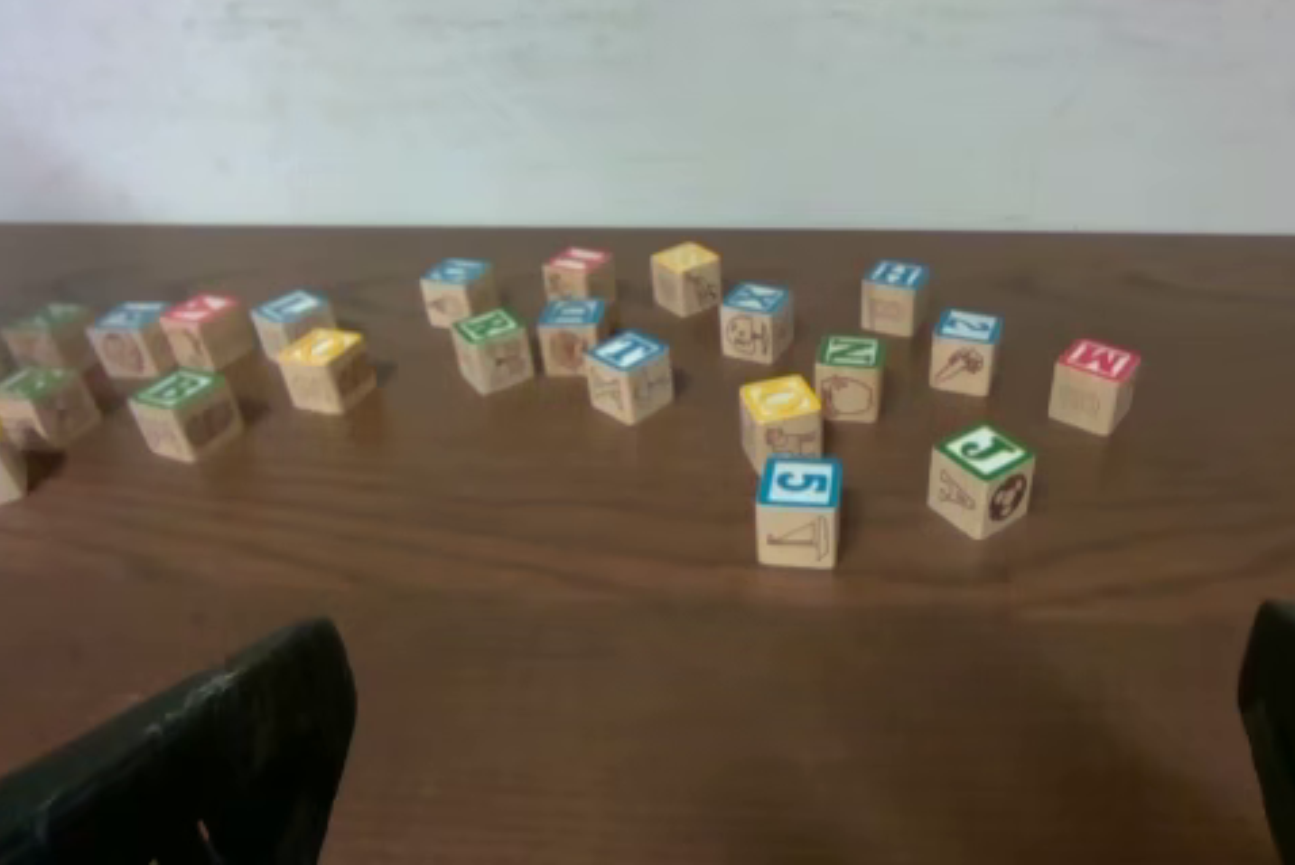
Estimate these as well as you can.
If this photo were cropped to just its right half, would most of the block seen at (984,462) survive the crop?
Yes
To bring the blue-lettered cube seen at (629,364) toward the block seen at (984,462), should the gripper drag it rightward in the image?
Yes
